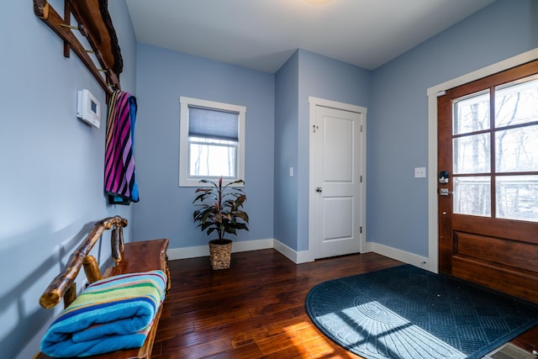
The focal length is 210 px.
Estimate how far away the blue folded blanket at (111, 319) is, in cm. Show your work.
Edge pixels: (41, 352), (165, 275)
Real span ≈ 45.9 cm
Span in pixels = √((165 - 41)² + (352 - 275)²) = 146 px
Depth = focal length · real span / span in pixels = 210 · 45.9 / 146 = 66.0 cm
